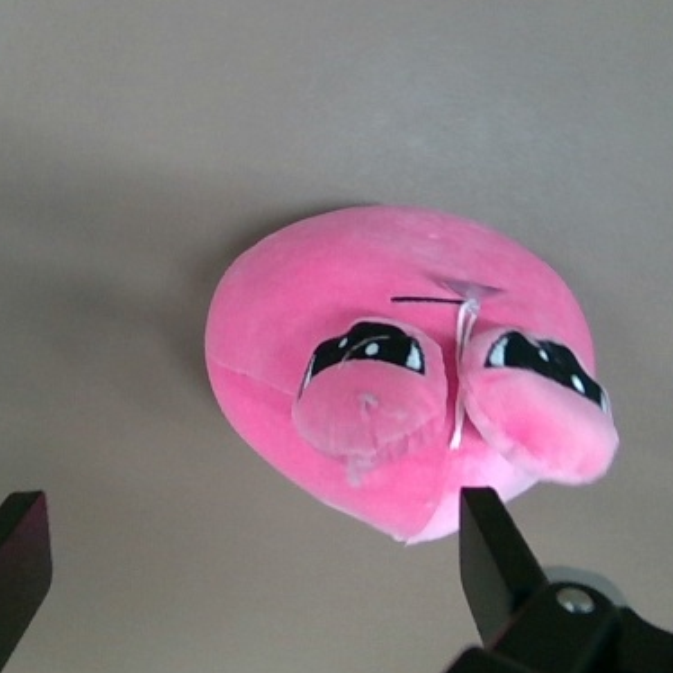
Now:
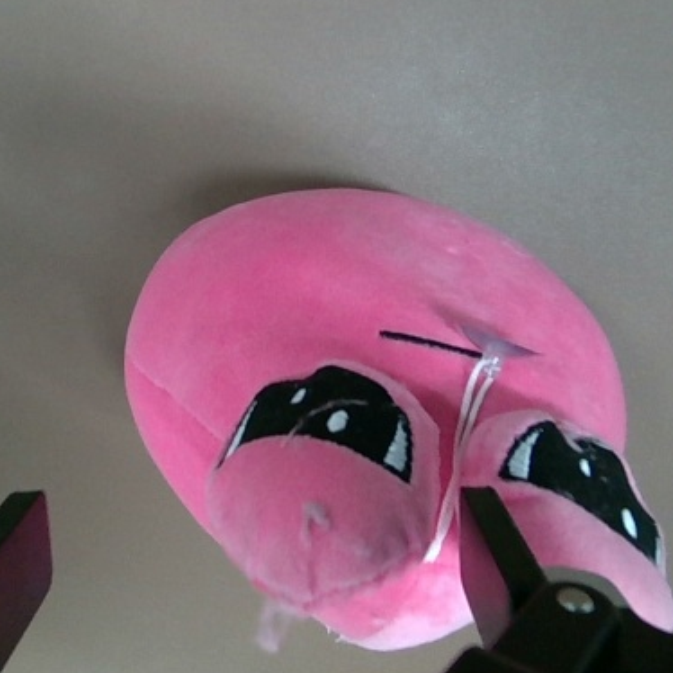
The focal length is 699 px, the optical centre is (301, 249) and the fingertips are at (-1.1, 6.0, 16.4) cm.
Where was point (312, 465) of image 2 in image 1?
[360, 374]
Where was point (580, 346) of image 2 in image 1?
[540, 288]
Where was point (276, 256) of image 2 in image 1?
[307, 262]
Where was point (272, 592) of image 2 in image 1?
[350, 456]
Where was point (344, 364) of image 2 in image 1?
[369, 319]
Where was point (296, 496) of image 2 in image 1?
[353, 393]
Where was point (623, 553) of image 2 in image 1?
[573, 399]
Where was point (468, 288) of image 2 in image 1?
[449, 260]
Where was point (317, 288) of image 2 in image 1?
[341, 277]
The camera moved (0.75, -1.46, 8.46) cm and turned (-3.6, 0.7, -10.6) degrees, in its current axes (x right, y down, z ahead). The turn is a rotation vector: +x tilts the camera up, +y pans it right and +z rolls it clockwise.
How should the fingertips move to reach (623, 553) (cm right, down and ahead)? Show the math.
Same point in image 1: (573, 399)
Lens distortion: small
With the camera's turn undone = (573, 399) rotated by (3.6, -0.7, 10.6) degrees = (532, 399)
Parallax in y = 399 − 553 = -154 px
Pixels from centre = 399 − 249 = 150 px
Depth = (focal length × move down − pixels from centre × move ahead) / parallax = (699 × (-1.46) − 150 × 8.46) / (-154) = (-1020.54 − 1269) / (-154) = -2289.54 / (-154) = 14.9 cm
Right of the camera ≈ 7.0 cm
Down from the camera ≈ 6.6 cm
Offset = (right, down, depth) − fingertips = (7.0, 6.6, 14.9) − (-1.1, 6.0, 16.4) = (8.1, 0.6, -1.5) cm
Would the fingertips close on that exact spot? no
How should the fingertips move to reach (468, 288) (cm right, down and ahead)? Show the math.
Same point in image 1: (449, 260)
Lens distortion: small
With the camera's turn undone = (449, 260) rotated by (3.6, -0.7, 10.6) degrees = (440, 243)
Parallax in y = 243 − 288 = -45 px
Pixels from centre = 243 − 249 = -6 px
Depth = (focal length × move down − pixels from centre × move ahead) / parallax = (699 × (-1.46) − (-6) × 8.46) / (-45) = (-1020.54 − (-50.76)) / (-45) = -969.78 / (-45) = 21.6 cm
Right of the camera = (x − centre x) × depth / focal length = (468 − 301) × 21.6 / 699 = 5.2 cm
Down from the camera = (y − centre y) × depth / focal length = (288 − 249) × 21.6 / 699 = 1.2 cm
Offset = (right, down, depth) − fingertips = (5.2, 1.2, 21.6) − (-1.1, 6.0, 16.4) = (6.3, -4.8, 5.2) cm
Would the fingertips close on that exact spot? no
